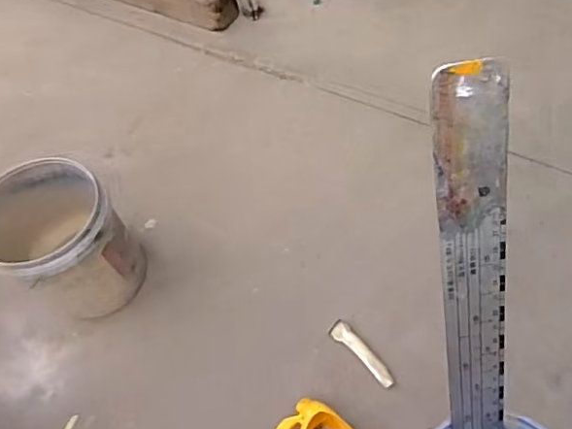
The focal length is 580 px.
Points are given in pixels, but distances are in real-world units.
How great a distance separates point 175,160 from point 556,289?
1.19 metres

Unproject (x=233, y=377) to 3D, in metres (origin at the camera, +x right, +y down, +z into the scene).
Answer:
(-0.125, 0.413, 1.490)

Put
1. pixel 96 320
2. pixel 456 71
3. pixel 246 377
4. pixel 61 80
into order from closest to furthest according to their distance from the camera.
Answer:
1. pixel 456 71
2. pixel 246 377
3. pixel 96 320
4. pixel 61 80

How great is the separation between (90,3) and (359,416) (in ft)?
5.82

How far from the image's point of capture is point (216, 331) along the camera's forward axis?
1.57 metres

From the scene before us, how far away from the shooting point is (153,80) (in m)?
2.09

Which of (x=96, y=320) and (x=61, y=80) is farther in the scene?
(x=61, y=80)

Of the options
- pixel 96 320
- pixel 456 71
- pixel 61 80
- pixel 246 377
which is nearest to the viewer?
pixel 456 71

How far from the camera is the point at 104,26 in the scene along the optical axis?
2.20 meters

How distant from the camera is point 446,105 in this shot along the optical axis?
0.750 feet

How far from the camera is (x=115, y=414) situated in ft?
4.92

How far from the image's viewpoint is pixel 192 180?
1.81 metres

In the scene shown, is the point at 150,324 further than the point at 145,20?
No

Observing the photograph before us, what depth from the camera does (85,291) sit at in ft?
4.98

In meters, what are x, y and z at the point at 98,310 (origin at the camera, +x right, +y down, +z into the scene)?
(-0.494, 0.260, 1.642)

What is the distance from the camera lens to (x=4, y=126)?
6.502ft

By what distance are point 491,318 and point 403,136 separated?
144.0cm

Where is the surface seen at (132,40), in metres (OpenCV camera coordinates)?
(-0.531, -0.619, 2.178)

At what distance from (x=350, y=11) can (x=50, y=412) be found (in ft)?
5.20

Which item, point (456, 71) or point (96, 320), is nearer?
point (456, 71)

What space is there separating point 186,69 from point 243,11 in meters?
0.32

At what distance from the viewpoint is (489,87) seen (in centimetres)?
22.4

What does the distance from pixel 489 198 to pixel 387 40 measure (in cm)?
179.7
